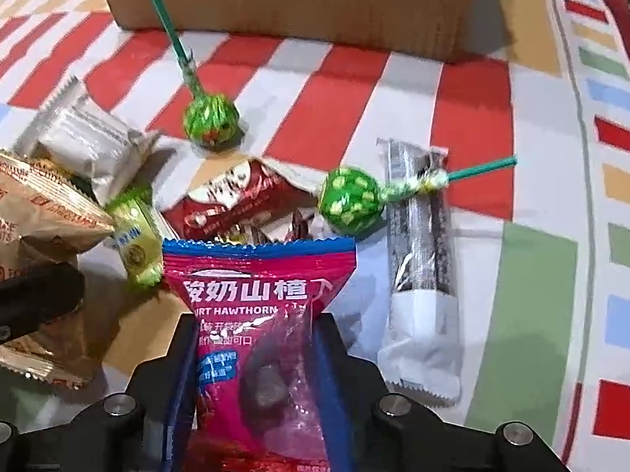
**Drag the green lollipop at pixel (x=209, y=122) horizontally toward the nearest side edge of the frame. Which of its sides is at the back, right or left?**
Right.

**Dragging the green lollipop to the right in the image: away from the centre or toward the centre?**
Toward the centre.

